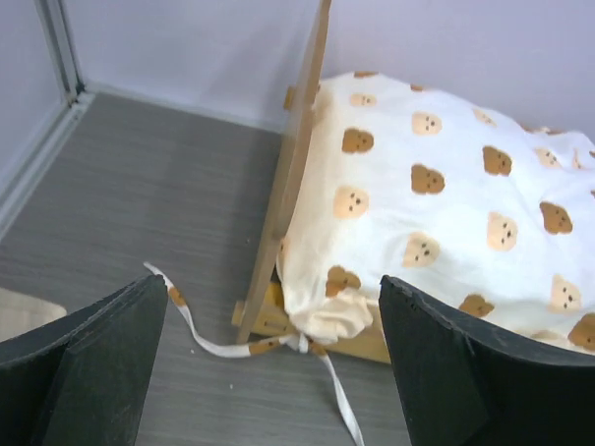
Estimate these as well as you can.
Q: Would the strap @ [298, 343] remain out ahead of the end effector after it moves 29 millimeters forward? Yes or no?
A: Yes
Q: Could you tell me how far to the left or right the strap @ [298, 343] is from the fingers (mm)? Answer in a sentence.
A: The horizontal offset in the image from the tool tip to the strap @ [298, 343] is 19 millimeters right.
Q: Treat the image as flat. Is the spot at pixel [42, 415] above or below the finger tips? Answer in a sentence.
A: The spot at pixel [42, 415] appears below the finger tips in the image.
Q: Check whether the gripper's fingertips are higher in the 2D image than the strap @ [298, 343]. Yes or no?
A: Yes.
